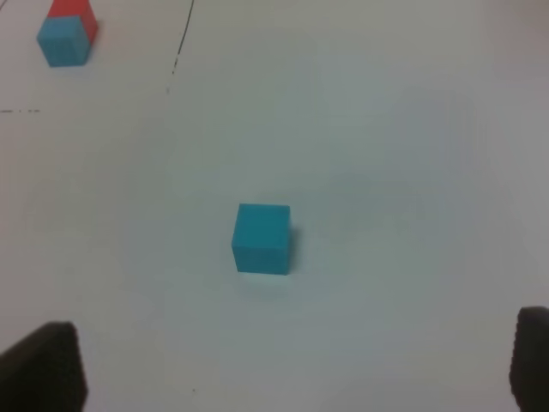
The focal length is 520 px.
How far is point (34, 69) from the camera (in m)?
0.582
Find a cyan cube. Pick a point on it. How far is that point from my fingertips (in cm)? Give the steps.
Where the fingertips would meet: pixel (287, 336), depth ≈ 12.0 cm
Cyan cube: pixel (262, 227), depth ≈ 39.1 cm
Forward = object depth - fingertip depth = 39.1 - 12.0 = 27.1 cm
Right of the fingertips ≈ -1.3 cm
Down from the fingertips ≈ -1.4 cm
Distance = sqrt(forward^2 + right^2 + down^2) = sqrt(27.1^2 + (-1.3)^2 + (-1.4)^2) = 27.2 cm
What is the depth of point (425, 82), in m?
0.552
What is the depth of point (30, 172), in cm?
48.6
